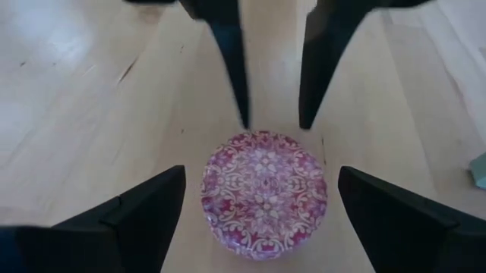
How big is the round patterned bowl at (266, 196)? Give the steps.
Real size ≈ 6.0 cm
Edge pixels: (264, 131), (264, 258)
Size in the image = 258 - 131 = 127 px
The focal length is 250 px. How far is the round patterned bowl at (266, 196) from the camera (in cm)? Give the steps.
Distance = focal length · real size / size in the image = 250 · 6.0 / 127 = 11.8 cm
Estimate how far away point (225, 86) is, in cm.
20.6
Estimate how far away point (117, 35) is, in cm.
23.8
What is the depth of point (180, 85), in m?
0.205
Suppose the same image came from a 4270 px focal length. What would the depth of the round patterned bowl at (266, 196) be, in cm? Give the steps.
Distance = focal length · real size / size in the image = 4270 · 6.0 / 127 = 201.7 cm
